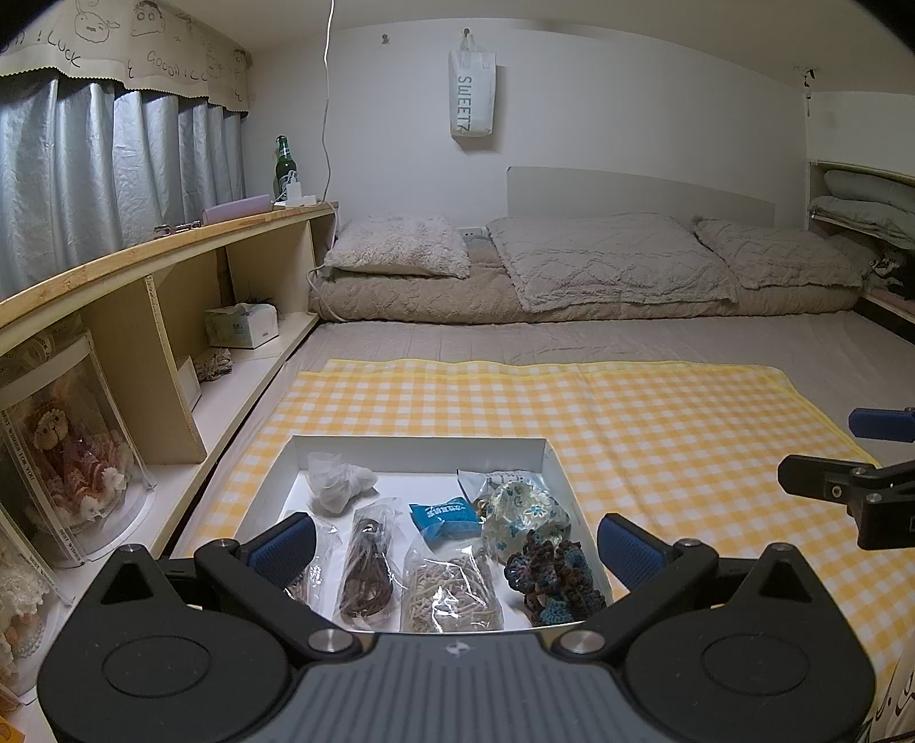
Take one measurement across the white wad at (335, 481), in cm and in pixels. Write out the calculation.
Real size ≈ 5.7 cm
Endpoints: (323, 509), (345, 462)
Apparent size = √((345 - 323)² + (509 - 462)²) = 52 px
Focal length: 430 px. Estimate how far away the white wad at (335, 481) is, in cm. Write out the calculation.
Distance from the camera = focal length × real size / apparent size = 430 × 5.7 / 52 = 47.1 cm
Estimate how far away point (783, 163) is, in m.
1.15
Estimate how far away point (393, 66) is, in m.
1.01
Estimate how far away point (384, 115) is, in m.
1.10
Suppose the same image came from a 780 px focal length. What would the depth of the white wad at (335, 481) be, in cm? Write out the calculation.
Distance from the camera = focal length × real size / apparent size = 780 × 5.7 / 52 = 85.5 cm
